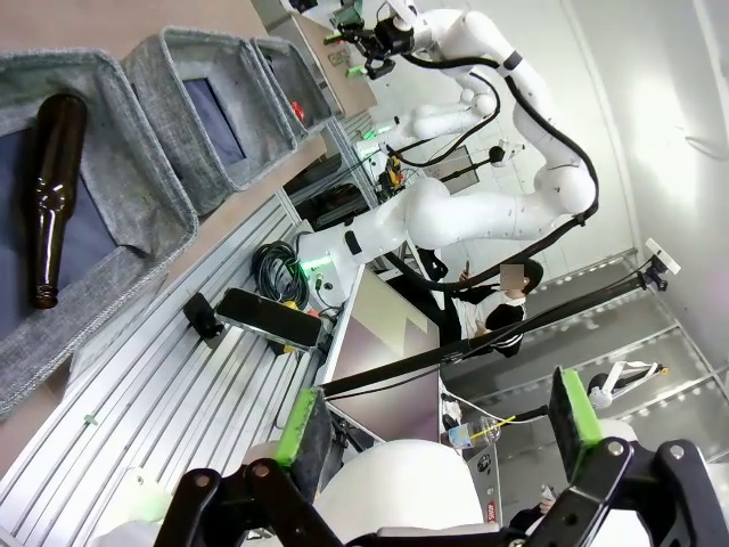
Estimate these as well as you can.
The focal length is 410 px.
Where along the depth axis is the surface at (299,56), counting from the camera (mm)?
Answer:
878 millimeters
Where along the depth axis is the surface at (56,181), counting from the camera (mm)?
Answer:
259 millimeters
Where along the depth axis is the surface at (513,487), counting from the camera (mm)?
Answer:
2485 millimeters
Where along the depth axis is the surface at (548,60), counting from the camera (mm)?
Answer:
2821 millimeters
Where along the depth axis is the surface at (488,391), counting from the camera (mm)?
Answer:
3149 millimeters
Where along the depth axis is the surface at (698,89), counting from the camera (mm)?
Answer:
1473 millimeters
